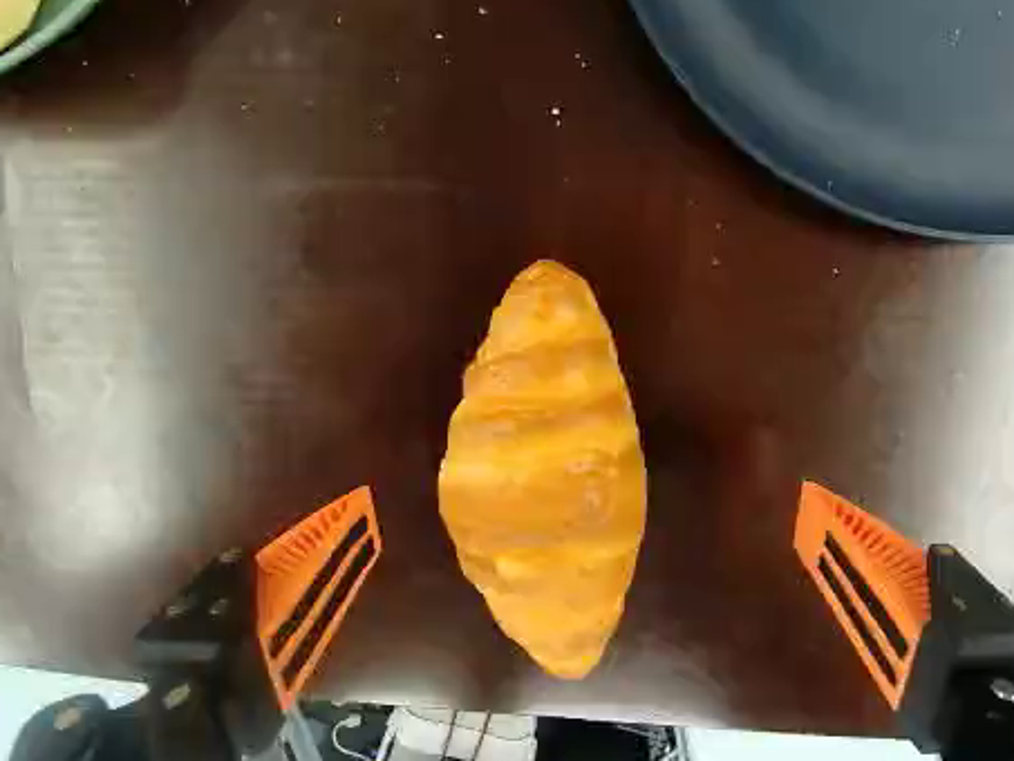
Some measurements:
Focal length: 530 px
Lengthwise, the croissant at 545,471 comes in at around 0.136m.
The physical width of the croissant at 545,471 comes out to 0.064m.
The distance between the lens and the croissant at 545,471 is 0.154m.
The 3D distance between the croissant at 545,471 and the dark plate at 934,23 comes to 0.182m.
